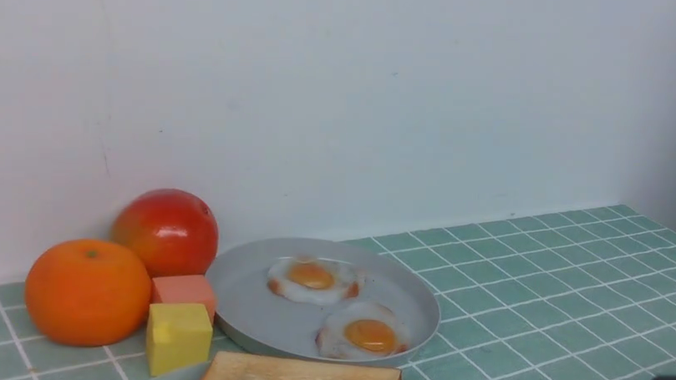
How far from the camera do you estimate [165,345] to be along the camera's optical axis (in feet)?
1.648

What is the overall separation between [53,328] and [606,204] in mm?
754

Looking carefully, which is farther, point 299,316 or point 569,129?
point 569,129

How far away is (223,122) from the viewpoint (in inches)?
24.97

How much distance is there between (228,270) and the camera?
64.0cm

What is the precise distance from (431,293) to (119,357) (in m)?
0.266

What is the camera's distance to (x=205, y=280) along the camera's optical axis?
0.610 metres

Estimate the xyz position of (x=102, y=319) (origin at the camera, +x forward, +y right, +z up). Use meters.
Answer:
(0.518, -0.157, -0.087)

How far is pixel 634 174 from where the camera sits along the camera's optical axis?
1.001 meters

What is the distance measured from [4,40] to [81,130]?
0.263 ft

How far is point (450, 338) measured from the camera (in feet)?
2.127

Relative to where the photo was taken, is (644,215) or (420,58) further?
(644,215)

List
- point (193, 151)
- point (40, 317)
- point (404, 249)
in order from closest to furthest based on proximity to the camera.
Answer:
point (40, 317) < point (193, 151) < point (404, 249)

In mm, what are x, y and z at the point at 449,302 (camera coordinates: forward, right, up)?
(711, 106, -108)

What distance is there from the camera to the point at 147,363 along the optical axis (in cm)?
52.6

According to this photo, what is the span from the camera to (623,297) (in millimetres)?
792

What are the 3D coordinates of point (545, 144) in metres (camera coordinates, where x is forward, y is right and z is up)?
(0.872, 0.242, 0.054)

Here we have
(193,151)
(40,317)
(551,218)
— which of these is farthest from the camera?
(551,218)

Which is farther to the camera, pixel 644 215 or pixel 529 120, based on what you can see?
pixel 644 215

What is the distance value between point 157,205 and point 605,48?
0.549m

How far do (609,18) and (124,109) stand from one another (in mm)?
543

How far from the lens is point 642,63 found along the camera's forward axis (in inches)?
35.68

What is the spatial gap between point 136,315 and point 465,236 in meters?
0.438
